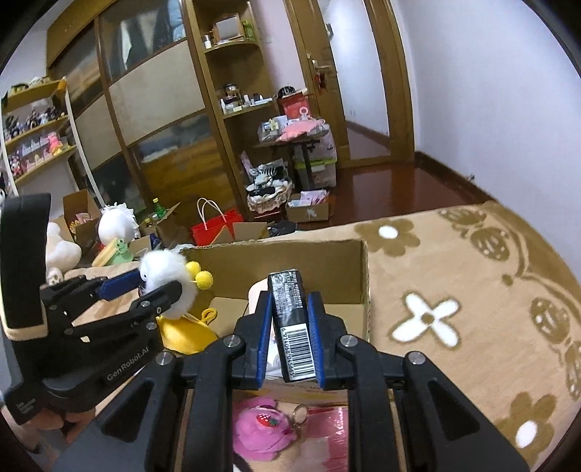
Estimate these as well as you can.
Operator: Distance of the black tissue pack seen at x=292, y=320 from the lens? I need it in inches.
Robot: about 4.3 inches
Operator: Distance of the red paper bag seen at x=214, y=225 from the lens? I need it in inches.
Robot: about 36.5 inches
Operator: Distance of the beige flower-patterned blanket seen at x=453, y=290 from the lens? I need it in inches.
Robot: about 9.5 inches
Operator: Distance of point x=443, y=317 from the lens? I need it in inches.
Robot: about 8.5 inches
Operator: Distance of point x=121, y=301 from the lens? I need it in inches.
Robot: about 15.4 inches
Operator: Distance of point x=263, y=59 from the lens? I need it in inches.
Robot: about 42.4 inches
